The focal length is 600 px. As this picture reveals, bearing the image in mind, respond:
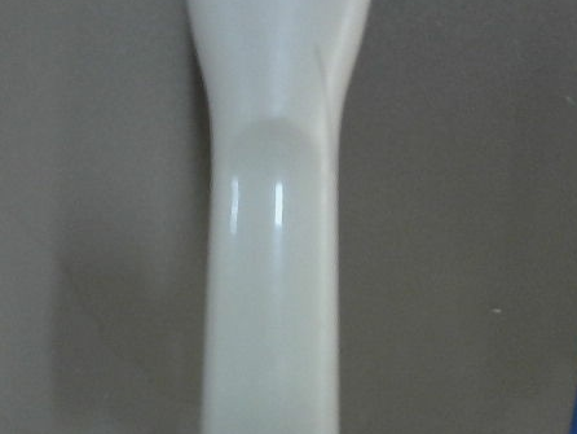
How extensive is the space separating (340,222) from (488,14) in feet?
0.22

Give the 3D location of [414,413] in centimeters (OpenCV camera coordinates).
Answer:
(3.7, 5.8, 17.5)

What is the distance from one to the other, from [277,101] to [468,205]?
0.07 meters

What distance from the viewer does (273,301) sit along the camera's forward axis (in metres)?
0.12

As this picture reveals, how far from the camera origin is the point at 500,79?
16.5 cm

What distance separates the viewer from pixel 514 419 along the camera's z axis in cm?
17.5

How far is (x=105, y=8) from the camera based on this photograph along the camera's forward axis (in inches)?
6.38

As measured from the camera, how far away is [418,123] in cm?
16.6

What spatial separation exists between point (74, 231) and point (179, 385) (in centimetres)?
5.4

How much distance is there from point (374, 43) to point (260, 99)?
5.6 centimetres

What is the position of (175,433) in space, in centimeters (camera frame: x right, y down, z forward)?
(-3.3, 6.4, 17.5)

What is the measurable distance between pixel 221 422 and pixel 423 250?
0.259 ft

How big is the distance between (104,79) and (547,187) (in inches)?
4.98

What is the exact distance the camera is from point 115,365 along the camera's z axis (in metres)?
0.17

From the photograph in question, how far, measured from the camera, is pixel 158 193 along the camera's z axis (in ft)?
0.55

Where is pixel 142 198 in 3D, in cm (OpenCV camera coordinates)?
(-4.1, -0.5, 16.8)

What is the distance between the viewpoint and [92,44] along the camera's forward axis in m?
0.16

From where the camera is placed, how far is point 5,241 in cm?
16.9
